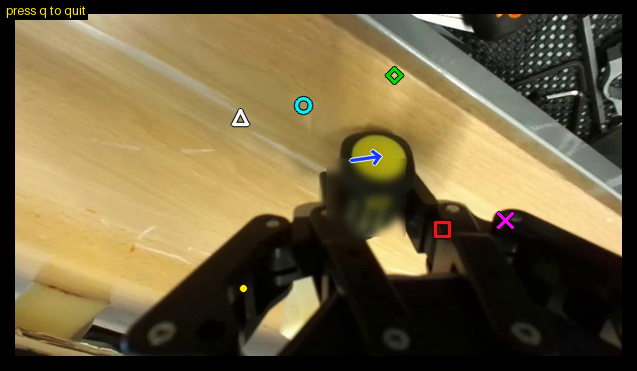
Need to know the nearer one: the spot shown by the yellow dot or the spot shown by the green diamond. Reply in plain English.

Looks like the spot shown by the yellow dot.

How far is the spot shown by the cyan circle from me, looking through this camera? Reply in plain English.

Depth: 153 mm.

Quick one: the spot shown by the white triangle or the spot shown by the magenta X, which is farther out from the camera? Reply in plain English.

The spot shown by the white triangle is more distant.

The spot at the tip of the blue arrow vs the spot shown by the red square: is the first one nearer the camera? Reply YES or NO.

NO

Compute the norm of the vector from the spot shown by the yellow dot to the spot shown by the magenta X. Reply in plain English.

About 91 mm.

